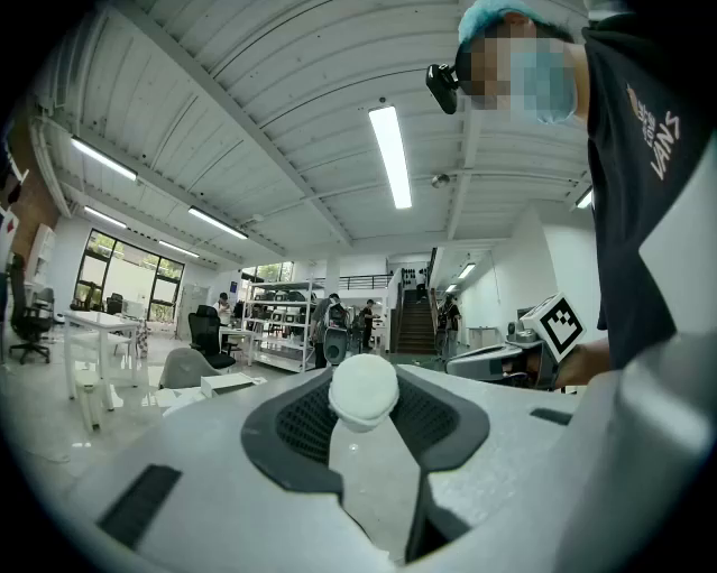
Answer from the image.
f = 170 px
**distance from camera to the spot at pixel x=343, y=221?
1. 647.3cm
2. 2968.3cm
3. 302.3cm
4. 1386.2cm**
3

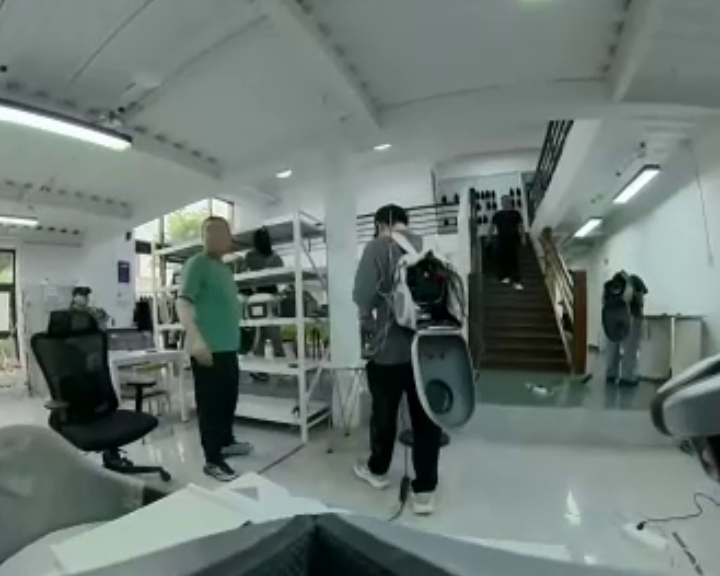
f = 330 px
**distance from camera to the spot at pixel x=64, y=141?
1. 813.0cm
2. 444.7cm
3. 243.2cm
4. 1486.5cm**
3

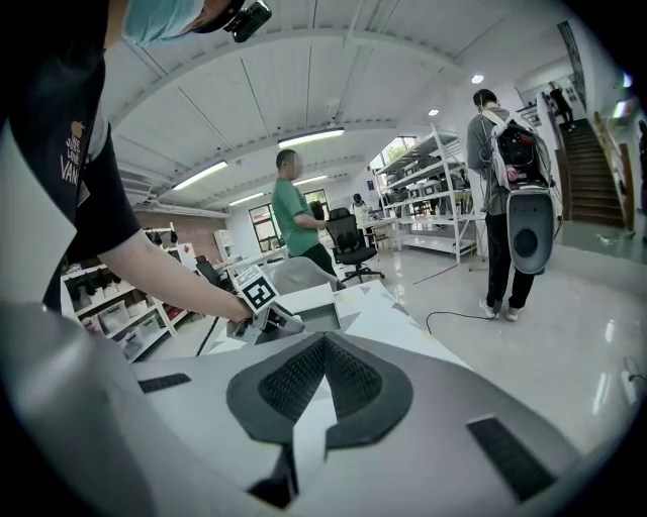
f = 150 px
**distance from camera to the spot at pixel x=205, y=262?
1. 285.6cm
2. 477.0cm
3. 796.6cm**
1

